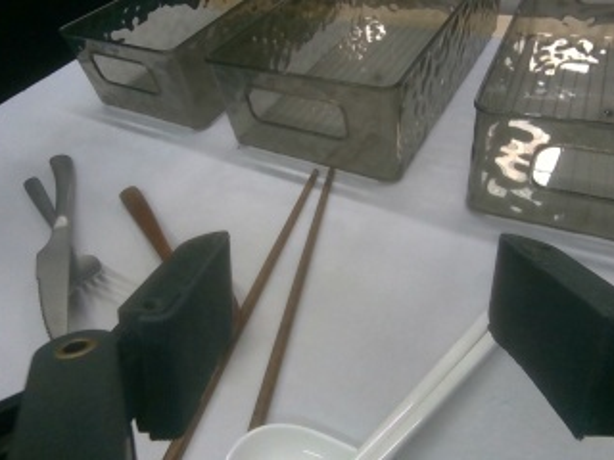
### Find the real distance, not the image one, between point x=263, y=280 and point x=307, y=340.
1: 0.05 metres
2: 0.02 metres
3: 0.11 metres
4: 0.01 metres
1

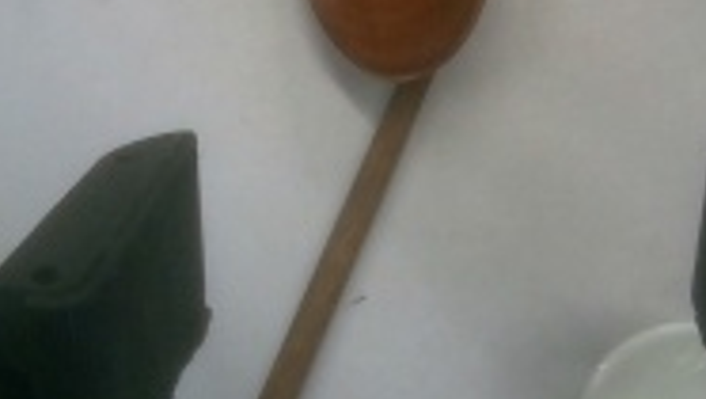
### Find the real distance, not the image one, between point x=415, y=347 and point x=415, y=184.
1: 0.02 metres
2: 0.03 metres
2

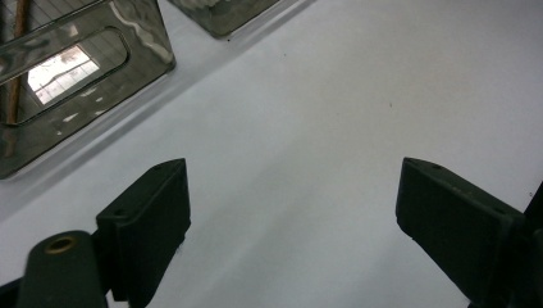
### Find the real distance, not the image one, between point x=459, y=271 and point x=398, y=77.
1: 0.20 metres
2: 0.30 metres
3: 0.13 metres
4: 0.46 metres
1

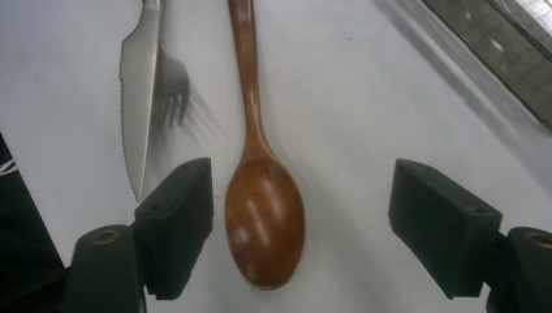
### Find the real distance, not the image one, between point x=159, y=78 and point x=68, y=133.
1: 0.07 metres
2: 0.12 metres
1

